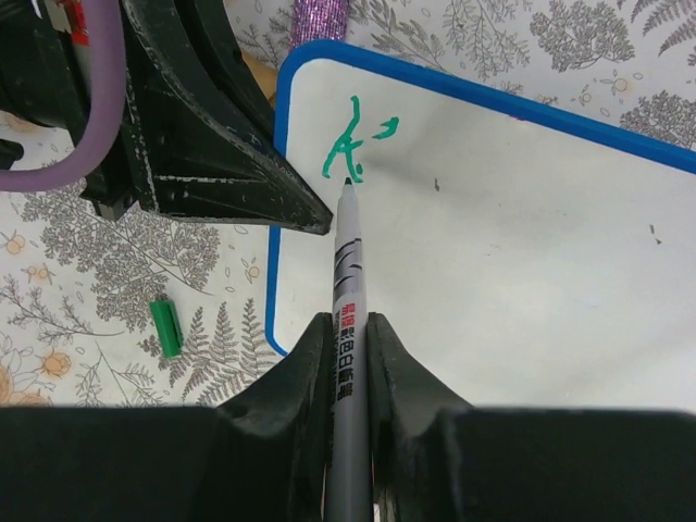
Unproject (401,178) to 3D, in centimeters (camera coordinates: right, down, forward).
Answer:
(2.2, -3.4, 19.5)

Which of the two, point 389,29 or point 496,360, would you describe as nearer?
point 496,360

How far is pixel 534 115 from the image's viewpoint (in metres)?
0.161

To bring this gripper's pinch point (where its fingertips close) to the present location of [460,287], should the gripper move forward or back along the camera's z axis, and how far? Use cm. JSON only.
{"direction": "forward", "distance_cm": 7.7}

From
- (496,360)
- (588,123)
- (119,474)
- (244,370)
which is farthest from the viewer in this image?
(244,370)

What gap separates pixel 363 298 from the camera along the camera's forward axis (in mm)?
138

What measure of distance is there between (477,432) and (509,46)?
36.2cm

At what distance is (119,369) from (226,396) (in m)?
0.082

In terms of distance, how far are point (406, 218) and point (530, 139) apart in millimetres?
62

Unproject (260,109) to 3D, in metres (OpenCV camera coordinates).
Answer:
(-0.038, -0.066, 0.204)

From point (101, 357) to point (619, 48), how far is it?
434 millimetres

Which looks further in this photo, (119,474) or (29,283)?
(29,283)

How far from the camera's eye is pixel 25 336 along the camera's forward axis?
0.345 metres

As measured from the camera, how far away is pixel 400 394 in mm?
82

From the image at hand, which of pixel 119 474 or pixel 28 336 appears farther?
pixel 28 336

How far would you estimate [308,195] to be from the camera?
211 millimetres

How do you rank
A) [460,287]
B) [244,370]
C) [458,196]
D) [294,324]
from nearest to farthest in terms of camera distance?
[458,196]
[460,287]
[294,324]
[244,370]

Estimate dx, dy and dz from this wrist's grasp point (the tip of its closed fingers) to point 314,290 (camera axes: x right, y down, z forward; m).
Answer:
(-0.019, -0.003, 0.113)

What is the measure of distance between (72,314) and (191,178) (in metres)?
0.207

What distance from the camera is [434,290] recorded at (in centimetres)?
23.3

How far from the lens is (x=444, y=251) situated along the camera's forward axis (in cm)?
21.5

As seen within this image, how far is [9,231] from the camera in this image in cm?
34.8

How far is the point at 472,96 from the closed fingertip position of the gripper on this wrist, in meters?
0.090

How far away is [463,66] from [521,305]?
7.79 inches

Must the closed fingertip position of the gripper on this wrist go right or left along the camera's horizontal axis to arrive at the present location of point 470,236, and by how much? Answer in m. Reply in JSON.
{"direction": "right", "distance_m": 0.052}

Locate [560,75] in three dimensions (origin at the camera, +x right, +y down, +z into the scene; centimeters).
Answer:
(15.2, -13.2, 33.3)

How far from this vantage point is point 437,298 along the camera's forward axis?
23.6 centimetres
